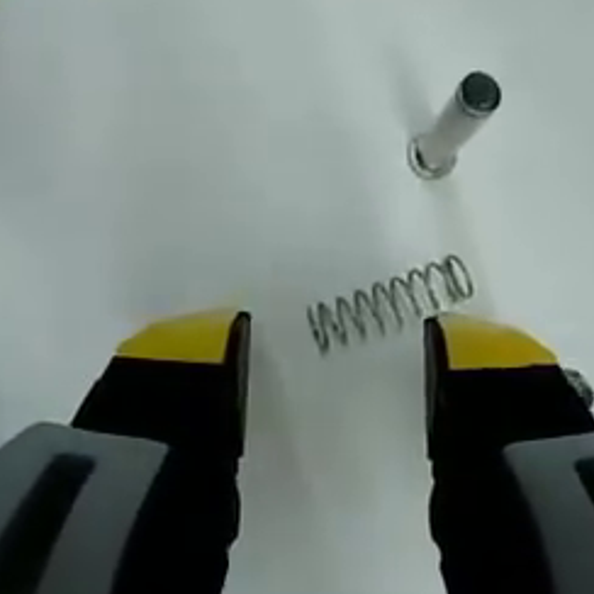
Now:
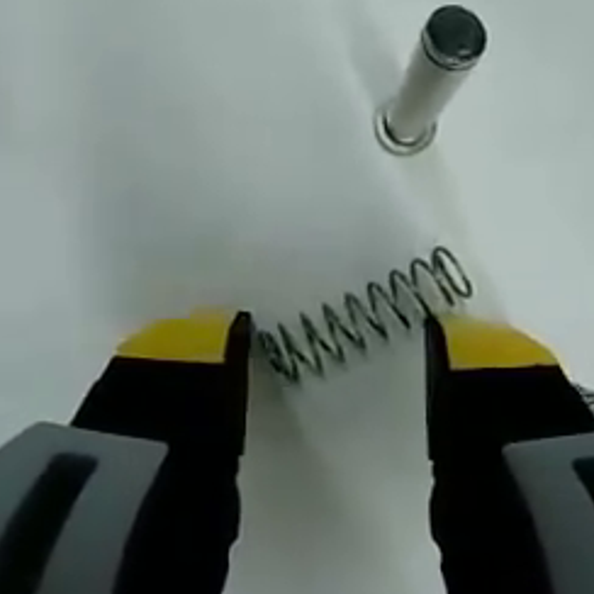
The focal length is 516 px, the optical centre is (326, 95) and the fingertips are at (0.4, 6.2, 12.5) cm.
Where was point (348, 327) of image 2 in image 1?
[365, 314]
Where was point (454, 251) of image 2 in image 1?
[463, 260]
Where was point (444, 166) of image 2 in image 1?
[460, 193]
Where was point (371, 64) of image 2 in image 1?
[406, 103]
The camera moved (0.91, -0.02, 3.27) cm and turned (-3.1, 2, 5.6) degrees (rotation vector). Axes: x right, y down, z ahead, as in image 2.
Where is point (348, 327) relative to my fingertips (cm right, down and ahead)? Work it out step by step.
Same point in image 1: (365, 314)
Lens distortion: large, but it mostly cancels out here
Corrected for the turn = (365, 314) rotated by (3.1, -2, -5.6) degrees = (366, 277)
Parallax in y = 277 - 327 = -50 px
Pixels from centre = 277 - 95 = 182 px
Depth = (focal length * move down - pixels from centre * move ahead) / parallax = (516 * (-0.02) - 182 * 3.27) / (-50) = (-10.32 - 595.14) / (-50) = -605.46 / (-50) = 12.1 cm
Right of the camera ≈ 0.6 cm
Down from the camera ≈ 5.9 cm
From the fingertips = (right, down, depth) - fingertips = (0.6, 5.9, 12.1) - (0.4, 6.2, 12.5) = (0.2, -0.3, -0.4) cm
Would the fingertips close on that exact spot? yes
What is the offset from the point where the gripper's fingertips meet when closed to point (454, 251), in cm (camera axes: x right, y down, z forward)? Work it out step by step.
Same point in image 1: (463, 260)
Lens distortion: too large to triangulate
Depth ≈ 13.2 cm
Right of the camera ≈ 3.4 cm
Down from the camera ≈ 4.2 cm
From the fingertips = (right, down, depth) - fingertips = (3.4, 4.2, 13.2) - (0.4, 6.2, 12.5) = (3.0, -2.0, 0.7) cm
Would the fingertips close on that exact spot? no
